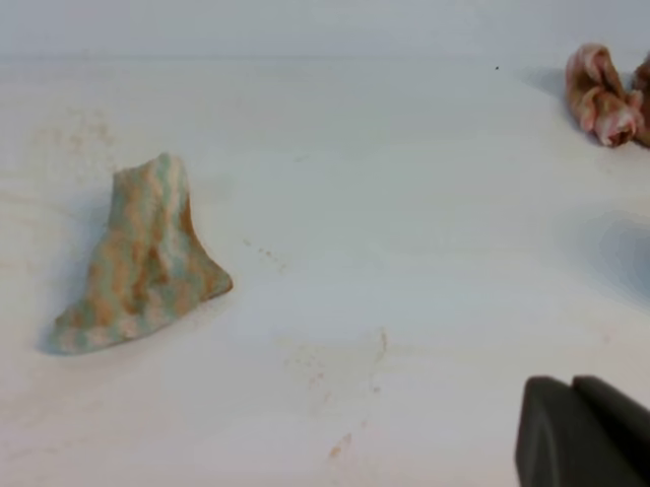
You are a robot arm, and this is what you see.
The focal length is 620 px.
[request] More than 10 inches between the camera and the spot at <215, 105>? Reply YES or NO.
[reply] YES
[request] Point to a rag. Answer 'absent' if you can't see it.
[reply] <142, 258>
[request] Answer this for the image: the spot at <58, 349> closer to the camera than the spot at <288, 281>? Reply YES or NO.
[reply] YES
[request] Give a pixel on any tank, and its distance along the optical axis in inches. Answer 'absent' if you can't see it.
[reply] absent
